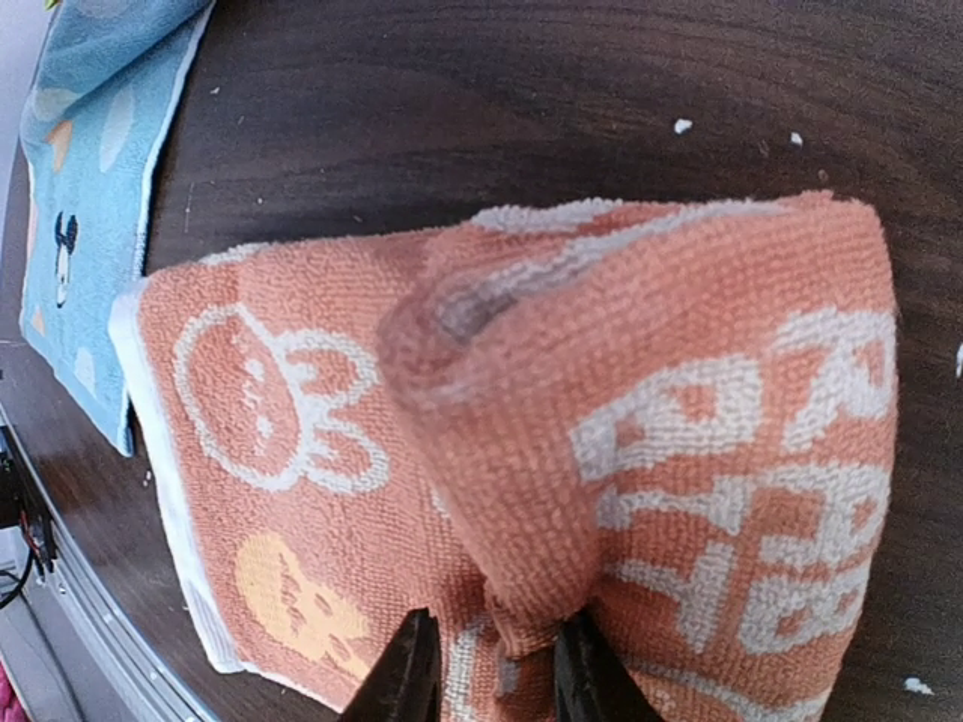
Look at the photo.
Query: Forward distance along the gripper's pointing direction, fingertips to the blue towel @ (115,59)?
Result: Around 14.2 cm forward.
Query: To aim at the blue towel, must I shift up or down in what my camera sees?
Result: I'd say up.
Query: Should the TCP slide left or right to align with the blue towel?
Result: Left.
